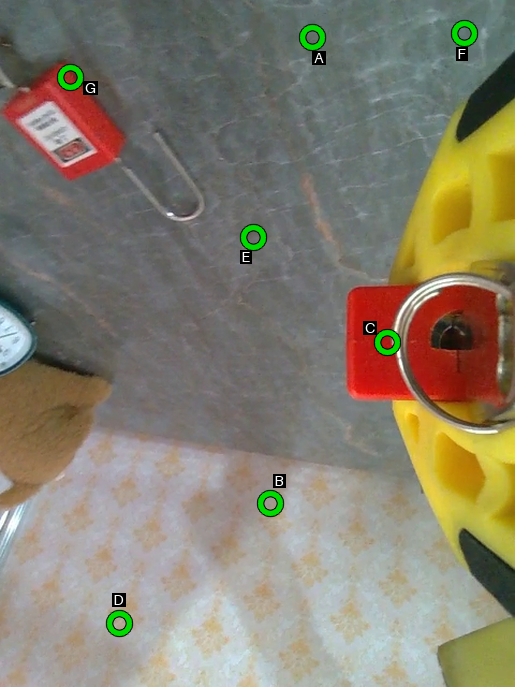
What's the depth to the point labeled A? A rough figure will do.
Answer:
I'd estimate 17 cm.
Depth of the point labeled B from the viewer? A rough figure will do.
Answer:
Somewhere near 75 cm.
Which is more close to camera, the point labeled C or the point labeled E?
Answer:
The point labeled C, I think.
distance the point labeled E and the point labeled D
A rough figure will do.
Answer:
About 69 cm.
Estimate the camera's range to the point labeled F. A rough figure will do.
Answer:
I'd say 16 cm.
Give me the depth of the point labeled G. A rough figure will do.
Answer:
20 cm.
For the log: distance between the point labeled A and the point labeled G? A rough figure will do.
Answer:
Best guess: 12 cm.
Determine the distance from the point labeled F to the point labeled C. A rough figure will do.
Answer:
~16 cm
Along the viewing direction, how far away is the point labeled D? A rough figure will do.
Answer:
Roughly 67 cm from the viewpoint.
